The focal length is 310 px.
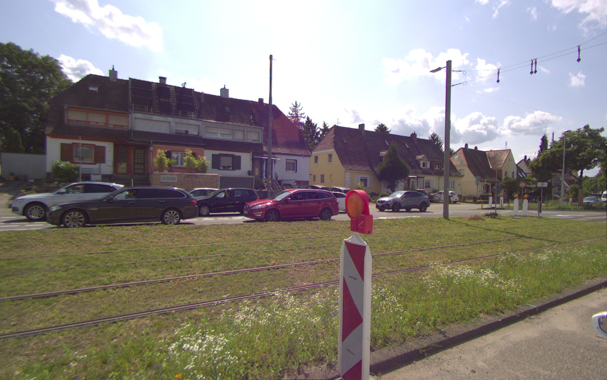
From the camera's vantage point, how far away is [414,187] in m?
37.0

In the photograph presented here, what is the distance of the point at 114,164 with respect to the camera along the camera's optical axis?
25832mm

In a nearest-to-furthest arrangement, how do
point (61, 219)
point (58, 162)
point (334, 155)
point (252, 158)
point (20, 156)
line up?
point (61, 219)
point (58, 162)
point (20, 156)
point (252, 158)
point (334, 155)

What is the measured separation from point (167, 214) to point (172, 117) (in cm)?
1938

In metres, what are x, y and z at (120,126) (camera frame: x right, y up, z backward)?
(-15.63, 5.29, -26.26)

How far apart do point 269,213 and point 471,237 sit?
314 inches

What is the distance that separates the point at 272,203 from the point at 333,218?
2.94 m

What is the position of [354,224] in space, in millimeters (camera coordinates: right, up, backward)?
(334, -209, -2128)

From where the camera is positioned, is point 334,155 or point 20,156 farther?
point 334,155

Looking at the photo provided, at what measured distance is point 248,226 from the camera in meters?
11.3

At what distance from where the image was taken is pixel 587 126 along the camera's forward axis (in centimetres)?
4046

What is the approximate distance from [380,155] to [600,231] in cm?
2965

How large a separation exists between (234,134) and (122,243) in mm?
24561

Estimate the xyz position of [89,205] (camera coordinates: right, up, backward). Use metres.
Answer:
(-7.25, -0.41, -10.42)

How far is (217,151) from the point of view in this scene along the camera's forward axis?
98.4ft

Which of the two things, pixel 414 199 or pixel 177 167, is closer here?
pixel 414 199

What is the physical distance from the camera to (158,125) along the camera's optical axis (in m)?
28.0

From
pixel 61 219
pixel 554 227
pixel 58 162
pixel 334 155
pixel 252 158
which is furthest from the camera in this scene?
pixel 334 155

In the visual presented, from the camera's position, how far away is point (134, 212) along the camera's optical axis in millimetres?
11150

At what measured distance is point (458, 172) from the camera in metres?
49.7

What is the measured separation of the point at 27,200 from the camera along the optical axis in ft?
43.7

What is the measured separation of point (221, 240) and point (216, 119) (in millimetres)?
23590

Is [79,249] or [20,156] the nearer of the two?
[79,249]
